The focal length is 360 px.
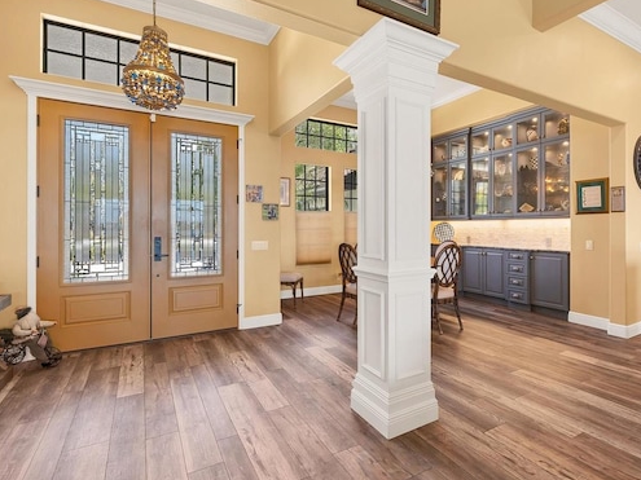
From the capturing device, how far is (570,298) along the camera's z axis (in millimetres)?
4730

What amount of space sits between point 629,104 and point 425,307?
391cm

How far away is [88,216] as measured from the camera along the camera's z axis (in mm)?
3896

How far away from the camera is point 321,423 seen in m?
2.43

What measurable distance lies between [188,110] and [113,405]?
3.07 m

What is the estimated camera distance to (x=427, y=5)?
2.39m

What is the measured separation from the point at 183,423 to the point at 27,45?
3.83 meters

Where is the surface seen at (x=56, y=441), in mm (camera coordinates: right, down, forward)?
(-1613, 1234, 2323)

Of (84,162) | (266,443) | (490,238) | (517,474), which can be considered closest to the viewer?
(517,474)

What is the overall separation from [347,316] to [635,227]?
151 inches

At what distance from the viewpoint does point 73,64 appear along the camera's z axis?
3837 mm

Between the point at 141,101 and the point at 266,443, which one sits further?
the point at 141,101

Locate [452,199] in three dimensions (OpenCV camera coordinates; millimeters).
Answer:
(2517, -768, 6611)

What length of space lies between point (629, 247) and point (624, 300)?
2.09 ft

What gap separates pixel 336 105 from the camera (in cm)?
678

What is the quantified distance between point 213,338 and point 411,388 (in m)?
2.70

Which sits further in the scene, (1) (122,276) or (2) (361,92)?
(1) (122,276)

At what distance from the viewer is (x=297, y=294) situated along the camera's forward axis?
6.63m

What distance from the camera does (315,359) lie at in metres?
3.60

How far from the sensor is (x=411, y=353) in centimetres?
241

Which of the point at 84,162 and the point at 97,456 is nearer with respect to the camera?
the point at 97,456

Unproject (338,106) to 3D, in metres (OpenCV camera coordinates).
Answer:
(0.36, -2.61, 6.84)

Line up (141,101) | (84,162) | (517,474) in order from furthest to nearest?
(84,162)
(141,101)
(517,474)
